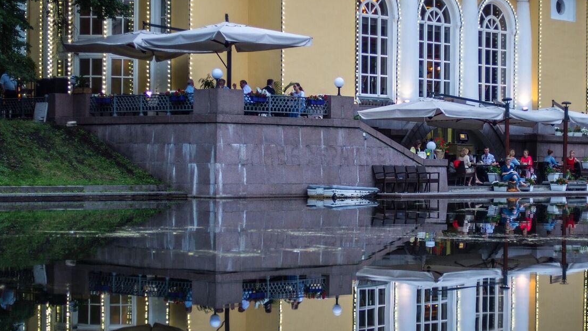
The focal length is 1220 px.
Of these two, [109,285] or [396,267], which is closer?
[109,285]

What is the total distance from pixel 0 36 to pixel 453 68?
16896 millimetres

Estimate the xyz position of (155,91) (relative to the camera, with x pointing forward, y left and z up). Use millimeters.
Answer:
(36899, 4146, 2227)

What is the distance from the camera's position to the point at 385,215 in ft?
78.8

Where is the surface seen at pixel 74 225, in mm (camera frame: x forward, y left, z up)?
(19209, 3437, -944)

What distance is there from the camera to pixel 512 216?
2375cm

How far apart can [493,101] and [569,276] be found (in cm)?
3226

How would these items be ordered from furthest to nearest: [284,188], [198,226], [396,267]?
1. [284,188]
2. [198,226]
3. [396,267]

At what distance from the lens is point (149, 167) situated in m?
32.0

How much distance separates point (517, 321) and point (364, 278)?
9.43 ft

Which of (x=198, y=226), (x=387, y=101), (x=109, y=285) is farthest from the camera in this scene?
(x=387, y=101)

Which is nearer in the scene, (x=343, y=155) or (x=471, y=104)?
(x=343, y=155)

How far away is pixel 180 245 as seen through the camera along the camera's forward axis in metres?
15.7

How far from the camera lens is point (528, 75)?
44.9 m

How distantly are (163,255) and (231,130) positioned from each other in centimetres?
1690

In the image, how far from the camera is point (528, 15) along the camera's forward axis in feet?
147

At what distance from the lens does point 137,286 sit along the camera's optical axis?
36.0 feet

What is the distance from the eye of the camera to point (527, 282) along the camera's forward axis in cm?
1135

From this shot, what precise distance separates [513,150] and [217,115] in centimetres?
1530

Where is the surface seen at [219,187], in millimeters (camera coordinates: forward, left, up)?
(30659, 1863, -545)

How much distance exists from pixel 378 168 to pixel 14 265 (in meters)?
22.3

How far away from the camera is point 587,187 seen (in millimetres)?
39781

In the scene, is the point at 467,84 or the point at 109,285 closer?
the point at 109,285
